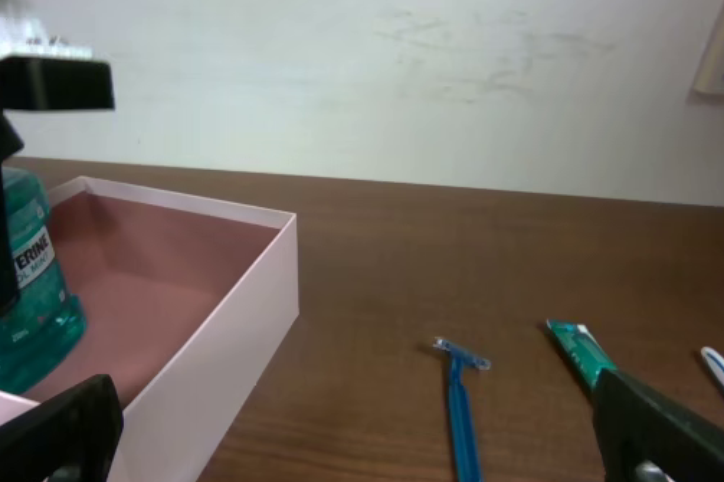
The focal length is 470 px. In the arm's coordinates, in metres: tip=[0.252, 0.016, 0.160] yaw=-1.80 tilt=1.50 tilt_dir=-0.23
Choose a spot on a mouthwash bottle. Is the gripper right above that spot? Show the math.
Mouthwash bottle: pixel (20, 343)
Spot straight below the gripper: below the picture
Error right in the picture ≈ -0.201 m
Error up in the picture ≈ 0.153 m
Picture right, in the arm's axes = (cos(yaw), sin(yaw)) = (cos(-1.80), sin(-1.80)) = (-0.227, -0.974)
Picture up, in the arm's axes = (-sin(yaw), cos(yaw)) = (0.974, -0.227)
Move = error right × picture right + error up × picture up = -0.201 × (-0.227, -0.974) + 0.153 × (0.974, -0.227) = (0.195, 0.161) m
New position = tip + move = (0.252, 0.016) + (0.195, 0.161) = (0.447, 0.177) m
Distance to move = √(0.195² + 0.161²) = 0.253 m
Lined up (within 0.02 m)? 0.253 ≥ 0.02, so no
